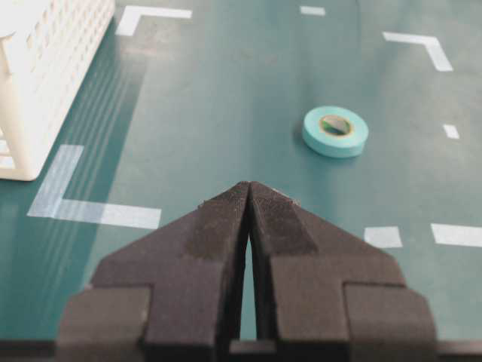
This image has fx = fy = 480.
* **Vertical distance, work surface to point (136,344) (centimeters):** 20.9
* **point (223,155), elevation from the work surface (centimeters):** 0.0
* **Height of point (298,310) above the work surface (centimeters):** 21.1
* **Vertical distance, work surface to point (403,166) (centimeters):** 0.0
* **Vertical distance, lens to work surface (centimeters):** 26.3
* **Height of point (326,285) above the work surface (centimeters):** 21.1
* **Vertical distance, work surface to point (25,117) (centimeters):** 6.0
